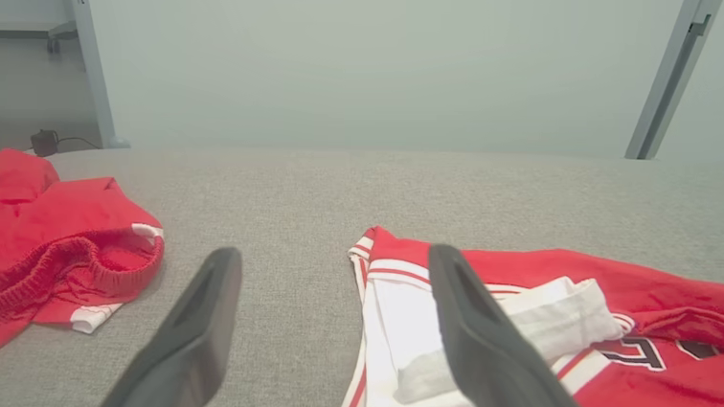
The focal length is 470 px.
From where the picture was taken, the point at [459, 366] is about 0.08 metres away.
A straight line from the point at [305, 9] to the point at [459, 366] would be 0.78 metres long.
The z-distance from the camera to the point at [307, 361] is 0.28 metres.
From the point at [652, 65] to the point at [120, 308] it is 0.93 metres.
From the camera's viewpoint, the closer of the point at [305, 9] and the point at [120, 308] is the point at [120, 308].
